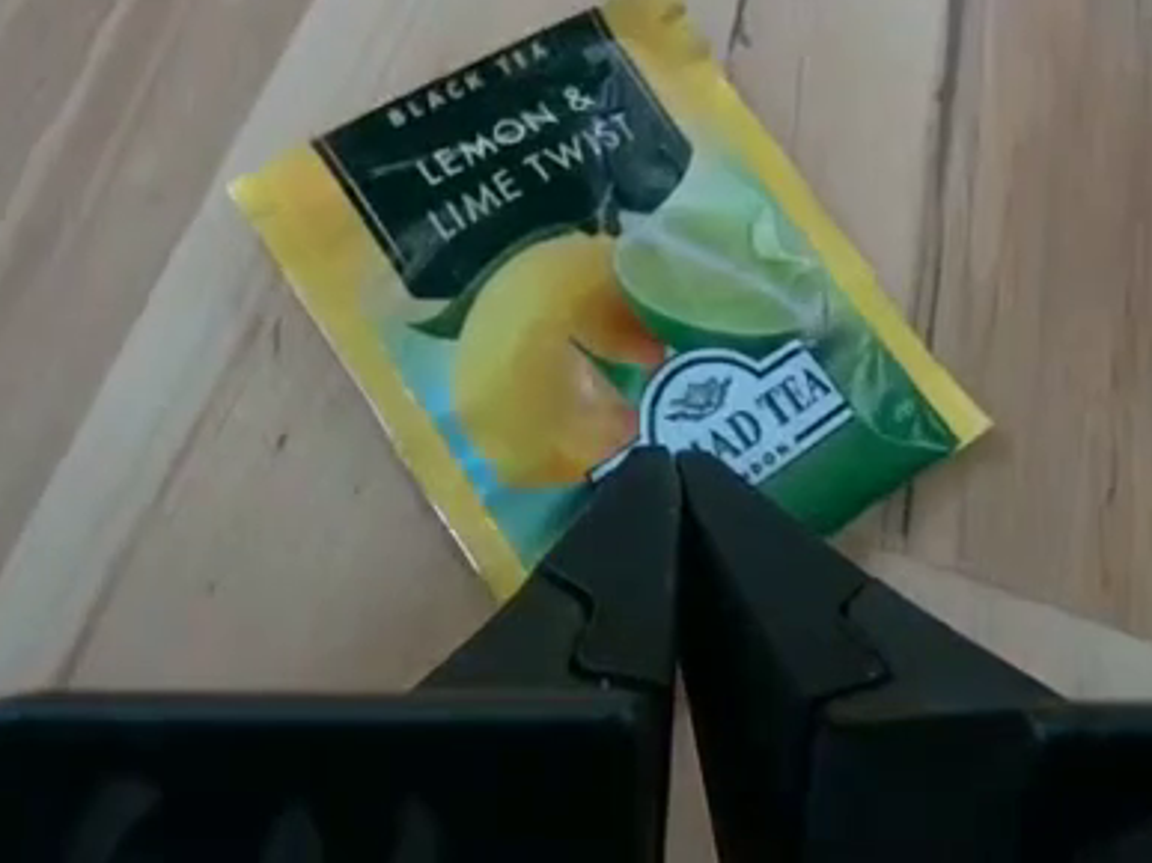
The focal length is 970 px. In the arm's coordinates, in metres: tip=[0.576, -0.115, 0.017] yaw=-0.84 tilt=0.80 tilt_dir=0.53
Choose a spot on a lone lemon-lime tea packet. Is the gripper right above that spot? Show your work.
Lone lemon-lime tea packet: pixel (608, 281)
Spot straight below the gripper: (688, 503)
Gap right in the image: about -0.011 m
Gap up in the image: about 0.024 m
Image right, in the arm's axes = (cos(yaw), sin(yaw)) = (cos(-0.84), sin(-0.84)) = (0.667, -0.745)
Image up, in the arm's axes = (-sin(yaw), cos(yaw)) = (0.745, 0.667)
Move = gap right * image right + gap up * image up = -0.011 * (0.667, -0.745) + 0.024 * (0.745, 0.667) = (0.011, 0.024) m
Target = tip + move = (0.576, -0.115) + (0.011, 0.024) = (0.587, -0.091) m
Length of the move = sqrt(0.011^2 + 0.024^2) = 0.026 m
Lined up (within 0.02 m)? 0.026 >= 0.02, so no
